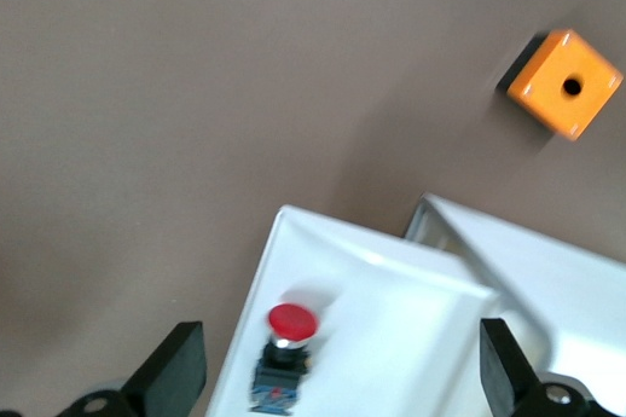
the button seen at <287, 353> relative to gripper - Left 2 inches, down 4 inches, forward 6 inches.
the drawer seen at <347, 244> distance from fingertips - 6 inches.
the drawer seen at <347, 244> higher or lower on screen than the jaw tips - Higher.
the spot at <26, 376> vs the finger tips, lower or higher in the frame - Lower.
